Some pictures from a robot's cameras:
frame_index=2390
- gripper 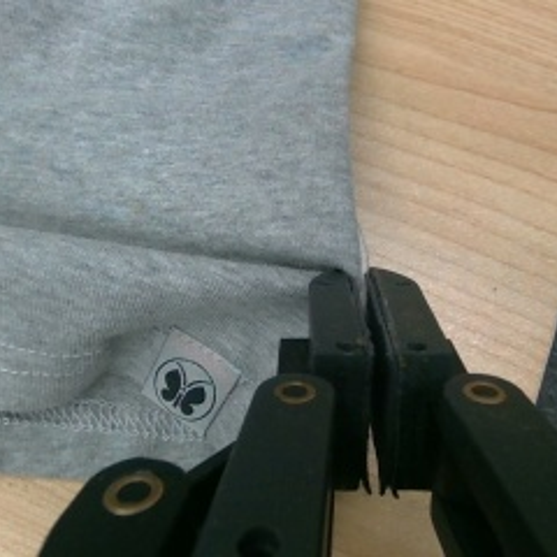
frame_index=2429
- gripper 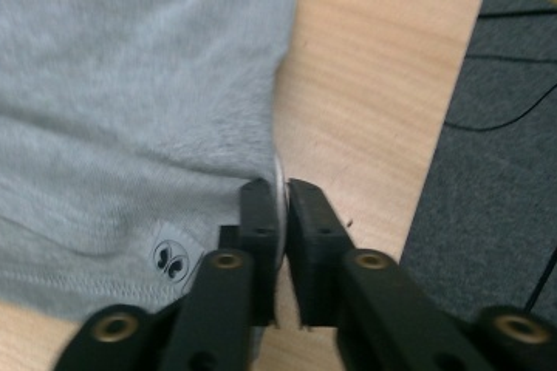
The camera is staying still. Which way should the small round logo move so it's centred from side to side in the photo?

right

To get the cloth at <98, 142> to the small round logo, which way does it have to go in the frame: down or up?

down

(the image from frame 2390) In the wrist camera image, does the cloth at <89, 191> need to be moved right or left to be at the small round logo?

right

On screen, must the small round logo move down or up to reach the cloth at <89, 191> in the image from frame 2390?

up

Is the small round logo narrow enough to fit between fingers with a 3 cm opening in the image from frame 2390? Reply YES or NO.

YES

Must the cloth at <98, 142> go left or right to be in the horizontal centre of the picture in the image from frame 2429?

right

